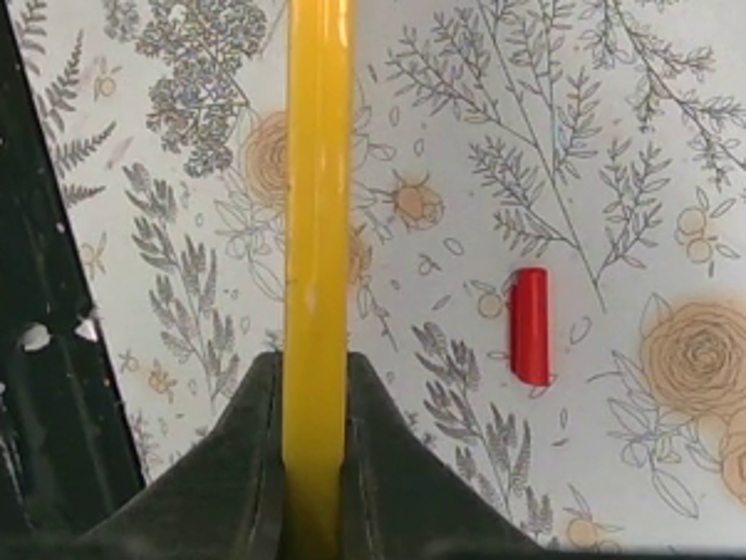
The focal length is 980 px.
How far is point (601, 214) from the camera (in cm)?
34.5
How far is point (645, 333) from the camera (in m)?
0.342
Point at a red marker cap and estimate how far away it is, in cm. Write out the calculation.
Pixel: (531, 286)
Edge pixels: (530, 268), (530, 382)
Size in the image = 382 - 268 = 114 px
Real size ~ 4.1 cm
Depth = focal length * real size / size in the image = 980 * 4.1 / 114 = 35.2 cm
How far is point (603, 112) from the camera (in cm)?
34.3
